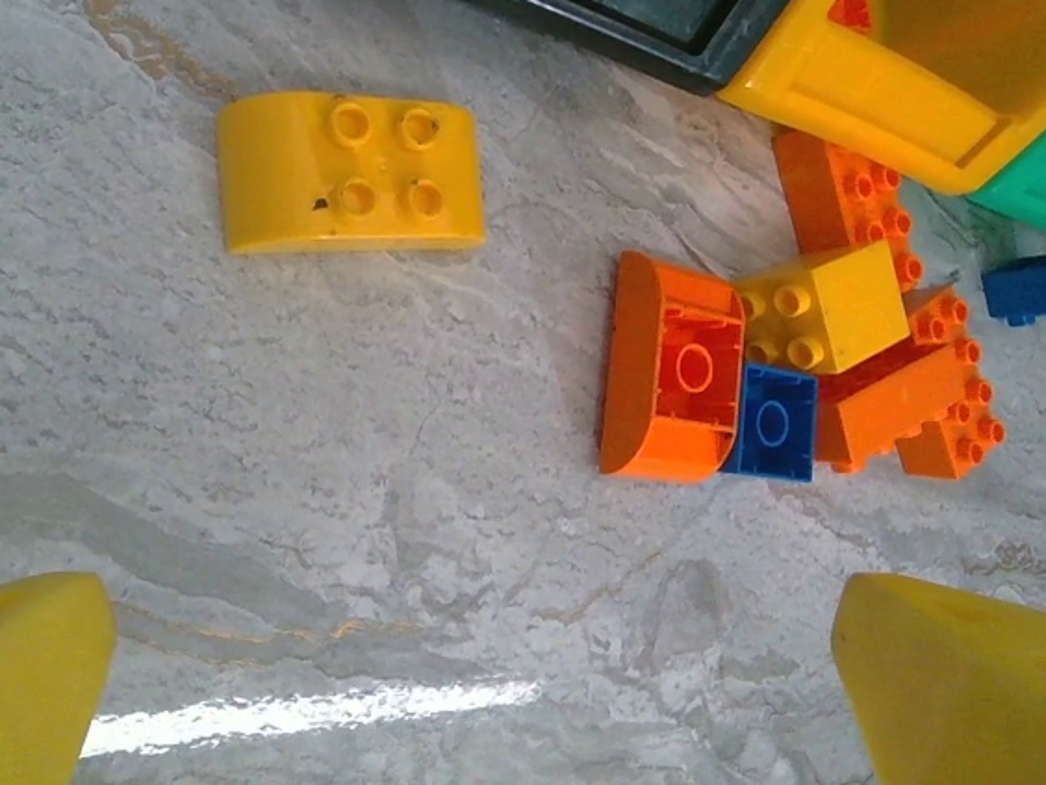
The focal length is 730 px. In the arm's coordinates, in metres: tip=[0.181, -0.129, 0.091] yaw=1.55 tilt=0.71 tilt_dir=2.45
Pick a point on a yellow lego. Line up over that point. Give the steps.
Yellow lego: pixel (323, 171)
Going straight down, the gripper lands at: (299, 523)
Error right in the picture ≈ -0.002 m
Error up in the picture ≈ 0.076 m
Picture right, in the arm's axes = (cos(yaw), sin(yaw)) = (cos(1.55), sin(1.55)) = (0.021, 1.000)
Picture up, in the arm's axes = (-sin(yaw), cos(yaw)) = (-1.000, 0.021)
Move = error right × picture right + error up × picture up = -0.002 × (0.021, 1.000) + 0.076 × (-1.000, 0.021) = (-0.076, 0.000) m
Goal = tip + move = (0.181, -0.129) + (-0.076, 0.000) = (0.105, -0.129) m
Distance to move = √((-0.076)² + 0.000²) = 0.076 m
Lined up to begin with (within 0.02 m)? 0.076 ≥ 0.02, so no
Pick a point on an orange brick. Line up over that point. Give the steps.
Orange brick: pixel (842, 195)
Going straight down, the gripper lands at: (299, 523)
Error right in the picture ≈ 0.171 m
Error up in the picture ≈ 0.095 m
Picture right, in the arm's axes = (cos(yaw), sin(yaw)) = (cos(1.55), sin(1.55)) = (0.021, 1.000)
Picture up, in the arm's axes = (-sin(yaw), cos(yaw)) = (-1.000, 0.021)
Move = error right × picture right + error up × picture up = 0.171 × (0.021, 1.000) + 0.095 × (-1.000, 0.021) = (-0.091, 0.173) m
Goal = tip + move = (0.181, -0.129) + (-0.091, 0.173) = (0.090, 0.044) m
Distance to move = √((-0.091)² + 0.173²) = 0.195 m
Lined up to begin with (within 0.02 m)? 0.195 ≥ 0.02, so no
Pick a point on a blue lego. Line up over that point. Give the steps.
Blue lego: pixel (776, 424)
Going straight down, the gripper lands at: (299, 523)
Error right in the picture ≈ 0.134 m
Error up in the picture ≈ 0.021 m
Picture right, in the arm's axes = (cos(yaw), sin(yaw)) = (cos(1.55), sin(1.55)) = (0.021, 1.000)
Picture up, in the arm's axes = (-sin(yaw), cos(yaw)) = (-1.000, 0.021)
Move = error right × picture right + error up × picture up = 0.134 × (0.021, 1.000) + 0.021 × (-1.000, 0.021) = (-0.018, 0.134) m
Goal = tip + move = (0.181, -0.129) + (-0.018, 0.134) = (0.163, 0.005) m
Distance to move = √((-0.018)² + 0.134²) = 0.135 m
Lined up to begin with (within 0.02 m)? 0.135 ≥ 0.02, so no
